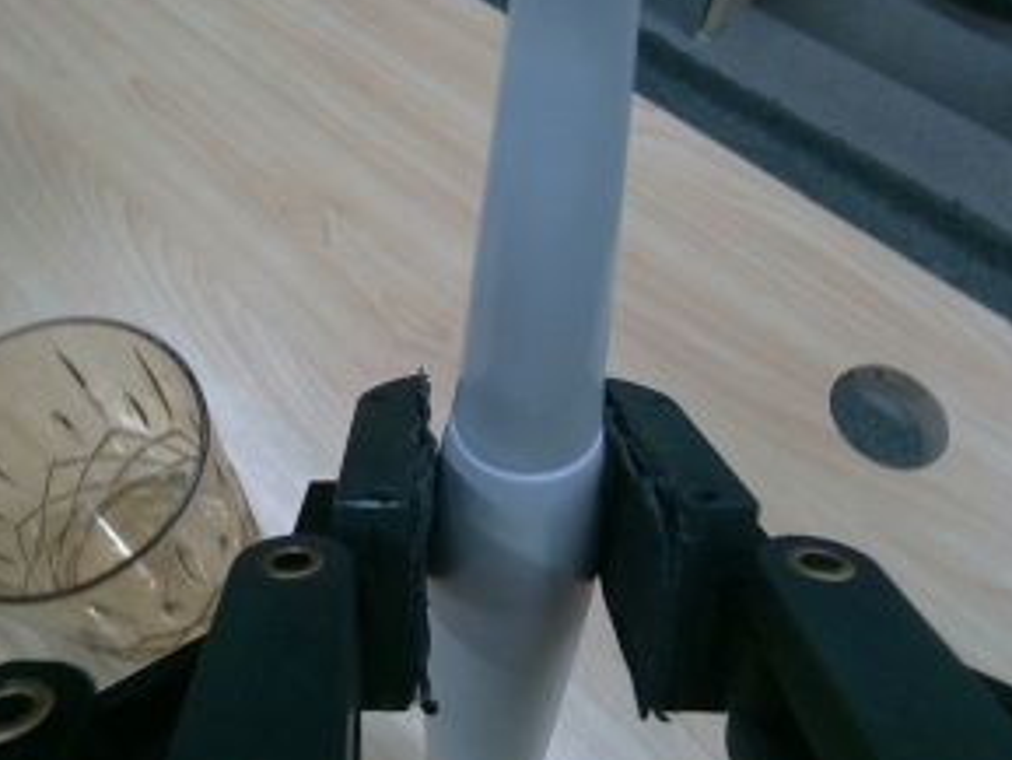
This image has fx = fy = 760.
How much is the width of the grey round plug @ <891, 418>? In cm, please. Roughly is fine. Best guess: 5 cm.
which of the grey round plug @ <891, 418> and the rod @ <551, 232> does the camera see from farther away I think the grey round plug.
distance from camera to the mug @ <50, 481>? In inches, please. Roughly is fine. That's 10 in.
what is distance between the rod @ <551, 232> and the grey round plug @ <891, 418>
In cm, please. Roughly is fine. Estimated: 32 cm.
